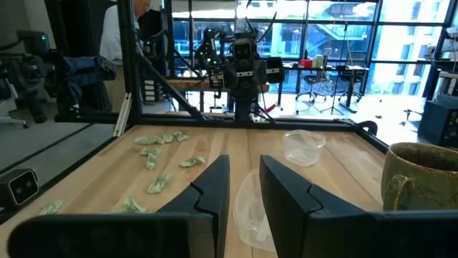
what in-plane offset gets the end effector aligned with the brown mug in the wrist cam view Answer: Right 0.235 meters, down 0.096 meters.
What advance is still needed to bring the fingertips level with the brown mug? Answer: 0.163 meters.
